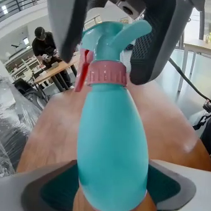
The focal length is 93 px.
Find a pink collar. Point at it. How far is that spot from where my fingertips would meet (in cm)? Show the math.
Where the fingertips would meet: at (118, 158), depth ≈ 11.0 cm
Pink collar: at (109, 74), depth ≈ 5.8 cm
Forward = object depth − fingertip depth = 5.8 − 11.0 = -5.2 cm
Right of the fingertips ≈ -1.0 cm
Down from the fingertips ≈ -8.0 cm
Straight-line distance = √(forward² + right² + down²) = √((-5.2)² + (-1.0)² + (-8.0)²) = 9.6 cm
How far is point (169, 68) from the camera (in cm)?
179.4
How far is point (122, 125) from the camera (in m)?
0.06
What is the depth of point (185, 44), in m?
0.77
